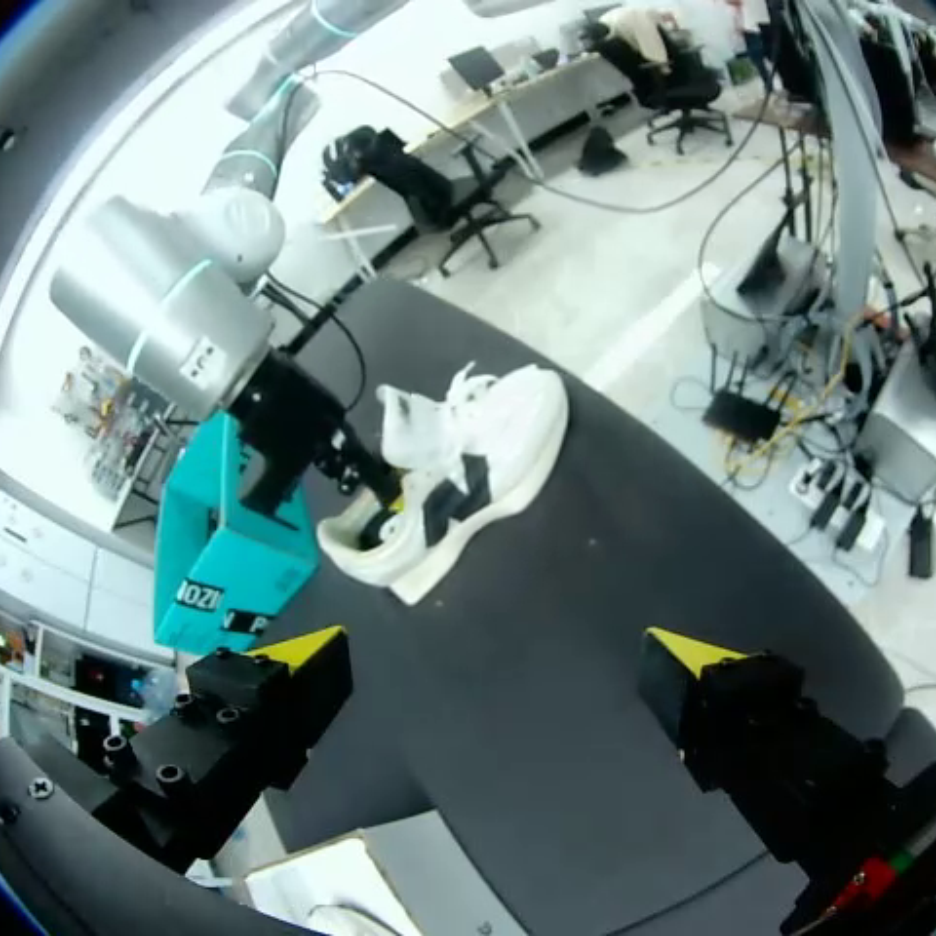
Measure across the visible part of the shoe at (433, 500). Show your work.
Real span ≈ 23.7 cm
Opposite edges: (394, 589), (489, 377)
Span in the image = √((489 - 394)² + (589 - 377)²) = 232 px
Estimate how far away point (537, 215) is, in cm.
219.0
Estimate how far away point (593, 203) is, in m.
1.883
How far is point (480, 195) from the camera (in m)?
1.855
